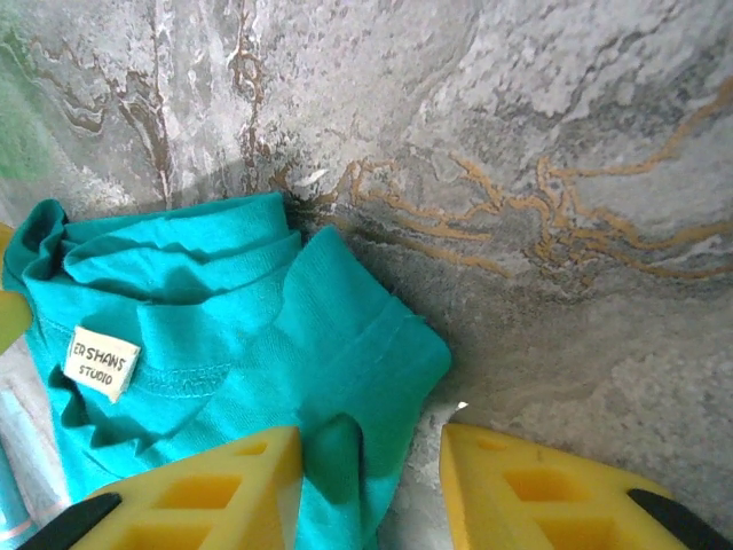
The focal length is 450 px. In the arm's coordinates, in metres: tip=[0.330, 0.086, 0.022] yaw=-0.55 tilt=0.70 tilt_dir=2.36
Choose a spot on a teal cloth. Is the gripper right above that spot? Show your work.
Teal cloth: pixel (263, 331)
Spot straight below the gripper: (373, 444)
Offset right in the picture: about -0.022 m
Offset up in the picture: about 0.023 m
Picture right, in the arm's axes = (cos(yaw), sin(yaw)) = (cos(-0.55), sin(-0.55)) = (0.853, -0.523)
Picture up, in the arm's axes = (-sin(yaw), cos(yaw)) = (0.523, 0.853)
Move = offset right * picture right + offset up * picture up = -0.022 * (0.853, -0.523) + 0.023 * (0.523, 0.853) = (-0.007, 0.031) m
New position = tip + move = (0.330, 0.086) + (-0.007, 0.031) = (0.323, 0.117) m
Length of the move = sqrt((-0.007)^2 + 0.031^2) = 0.032 m
Lined up (within 0.02 m)? 0.032 >= 0.02, so no
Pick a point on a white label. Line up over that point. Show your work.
White label: pixel (100, 361)
Spot straight below the gripper: (373, 444)
Offset right in the picture: about -0.087 m
Offset up in the picture: about 0.000 m
Picture right, in the arm's axes = (cos(yaw), sin(yaw)) = (cos(-0.55), sin(-0.55)) = (0.853, -0.523)
Picture up, in the arm's axes = (-sin(yaw), cos(yaw)) = (0.523, 0.853)
Move = offset right * picture right + offset up * picture up = -0.087 * (0.853, -0.523) + 0.000 * (0.523, 0.853) = (-0.074, 0.046) m
New position = tip + move = (0.330, 0.086) + (-0.074, 0.046) = (0.256, 0.132) m
Length of the move = sqrt((-0.074)^2 + 0.046^2) = 0.087 m
Lined up before the move (within 0.02 m)? 0.087 >= 0.02, so no
